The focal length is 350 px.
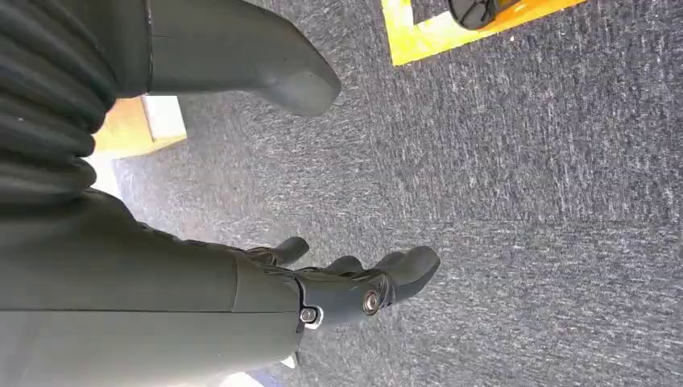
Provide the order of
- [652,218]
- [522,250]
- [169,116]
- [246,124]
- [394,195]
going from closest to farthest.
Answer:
[652,218] < [522,250] < [394,195] < [246,124] < [169,116]

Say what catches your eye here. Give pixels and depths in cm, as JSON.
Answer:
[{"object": "yellow floor marking", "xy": [451, 29], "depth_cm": 59.4}]

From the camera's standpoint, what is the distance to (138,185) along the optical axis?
207.6 cm

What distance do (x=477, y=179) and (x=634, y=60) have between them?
0.272 m

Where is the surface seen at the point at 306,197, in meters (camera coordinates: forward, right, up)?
(0.994, -0.101, -0.003)

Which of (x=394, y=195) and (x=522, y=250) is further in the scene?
(x=394, y=195)

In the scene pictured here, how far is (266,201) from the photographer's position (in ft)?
3.746

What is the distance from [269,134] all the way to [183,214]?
0.904 metres

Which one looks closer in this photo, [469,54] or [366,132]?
[469,54]

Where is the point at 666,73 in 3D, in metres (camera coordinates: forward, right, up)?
(0.430, 0.404, 0.152)

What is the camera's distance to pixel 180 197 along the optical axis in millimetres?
1666

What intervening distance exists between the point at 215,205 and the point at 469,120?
1.109 metres

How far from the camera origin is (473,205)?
2.141 ft

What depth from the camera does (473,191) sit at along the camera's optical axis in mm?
645

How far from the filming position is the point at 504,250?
25.02 inches

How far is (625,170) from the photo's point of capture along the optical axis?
48.4 cm

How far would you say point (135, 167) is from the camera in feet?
6.600

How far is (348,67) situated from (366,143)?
173mm
